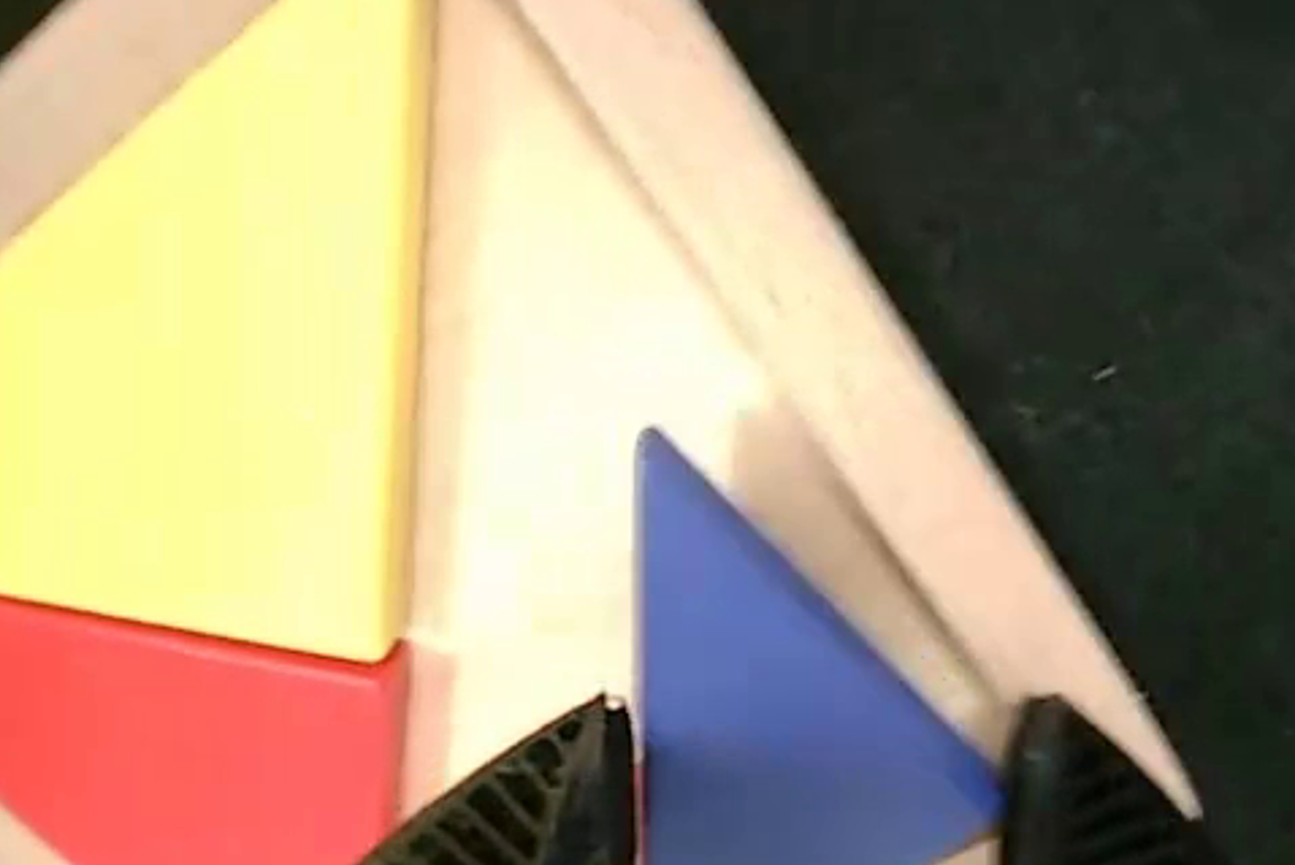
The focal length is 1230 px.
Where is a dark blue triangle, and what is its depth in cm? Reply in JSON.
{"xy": [805, 782], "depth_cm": 12.2}
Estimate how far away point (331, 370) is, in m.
0.12
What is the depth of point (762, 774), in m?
0.12
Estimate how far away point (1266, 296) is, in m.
0.12
